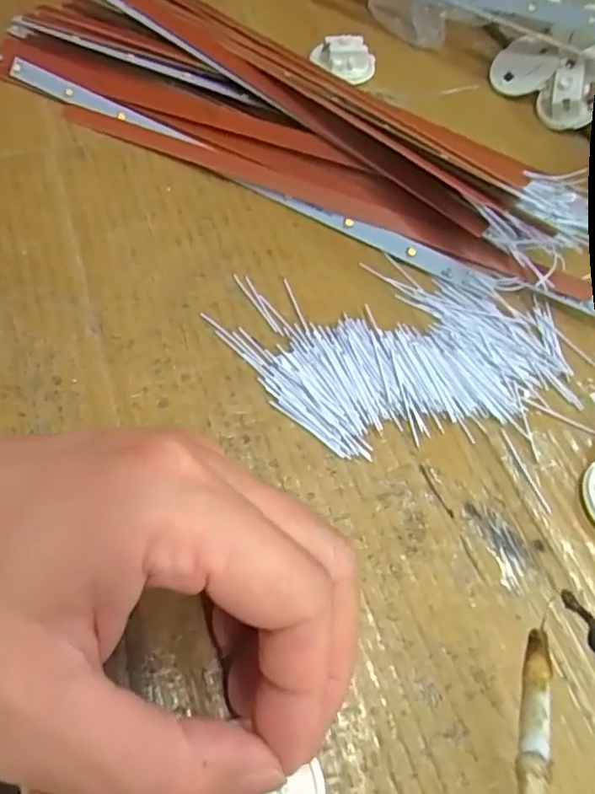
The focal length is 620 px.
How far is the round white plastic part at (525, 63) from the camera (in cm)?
37.3
